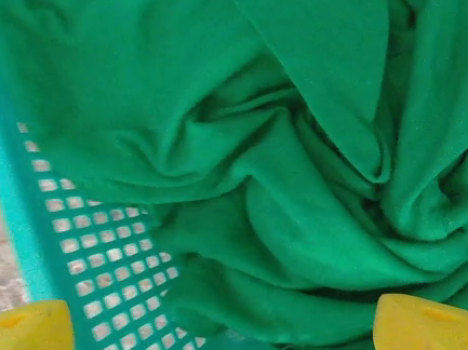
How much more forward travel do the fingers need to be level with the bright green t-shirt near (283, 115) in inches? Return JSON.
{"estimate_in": 3.6}
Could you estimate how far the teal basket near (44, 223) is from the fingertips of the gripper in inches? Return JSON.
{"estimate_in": 5.0}
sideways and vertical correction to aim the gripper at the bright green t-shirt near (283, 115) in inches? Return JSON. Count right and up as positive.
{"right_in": 1.0, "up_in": 0.6}
